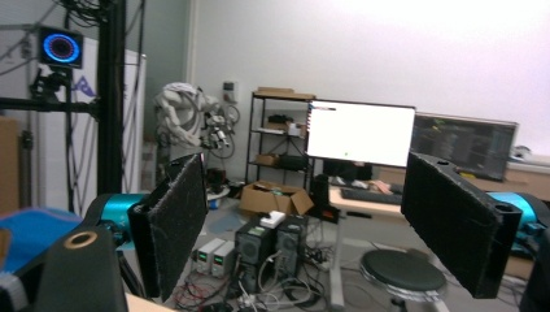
Quick one: depth of the bright monitor at 359,134? Use meters.
Answer:
around 1.69 m
Guess how far the spot at pixel 270,79 is from the lens. Use meters.
Answer:
around 3.43 m
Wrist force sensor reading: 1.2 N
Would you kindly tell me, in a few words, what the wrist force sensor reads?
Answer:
1.2 N
farther from camera: the spot at pixel 27,148 than the round black stool at 404,273? Answer yes or no.
Answer:
yes
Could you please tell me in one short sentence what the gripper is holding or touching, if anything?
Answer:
The gripper isn't holding or touching anything.
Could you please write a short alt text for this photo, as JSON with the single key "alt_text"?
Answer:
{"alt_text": "View between two dark gripper jaws of a cluttered lab with a robot arm, shelves, monitors, a stool and cables on the floor."}
State how much farther from the camera the spot at pixel 419,100 is than the spot at pixel 352,259. Use meters.
Answer:
around 0.67 m
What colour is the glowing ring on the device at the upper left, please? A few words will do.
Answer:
Blue, with some red inside
